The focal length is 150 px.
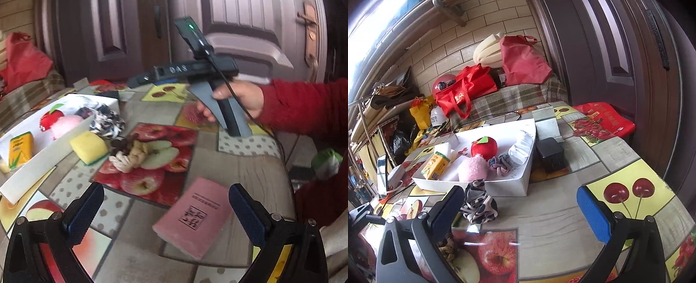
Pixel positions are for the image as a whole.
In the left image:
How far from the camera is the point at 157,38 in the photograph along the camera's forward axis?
48.7cm

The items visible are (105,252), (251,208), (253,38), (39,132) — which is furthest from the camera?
(253,38)

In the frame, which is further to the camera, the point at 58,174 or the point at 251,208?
the point at 58,174

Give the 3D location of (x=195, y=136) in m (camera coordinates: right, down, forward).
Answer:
(0.036, -0.008, 0.257)

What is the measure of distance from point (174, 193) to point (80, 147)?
15.1 centimetres

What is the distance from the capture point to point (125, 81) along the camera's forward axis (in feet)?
2.543

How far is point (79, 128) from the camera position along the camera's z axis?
0.223 meters

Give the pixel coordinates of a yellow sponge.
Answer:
[89, 147]

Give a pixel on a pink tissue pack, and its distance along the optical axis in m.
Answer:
(193,217), 0.115 m

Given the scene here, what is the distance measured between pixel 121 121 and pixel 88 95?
0.184 metres

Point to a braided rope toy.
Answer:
(130,155)

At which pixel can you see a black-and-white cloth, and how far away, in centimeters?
(106, 123), 23.3 centimeters

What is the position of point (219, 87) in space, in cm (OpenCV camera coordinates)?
(6.9, -8.2, 21.0)

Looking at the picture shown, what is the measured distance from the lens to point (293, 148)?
2.023ft

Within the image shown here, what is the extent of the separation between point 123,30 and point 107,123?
0.677m

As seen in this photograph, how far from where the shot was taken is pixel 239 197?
0.090 meters

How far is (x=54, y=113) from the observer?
254 millimetres

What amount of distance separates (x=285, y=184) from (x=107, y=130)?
288 millimetres

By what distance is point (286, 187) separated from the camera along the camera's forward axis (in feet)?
0.519

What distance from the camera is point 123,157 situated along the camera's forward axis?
18.6cm

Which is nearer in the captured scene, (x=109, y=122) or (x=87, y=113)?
(x=109, y=122)
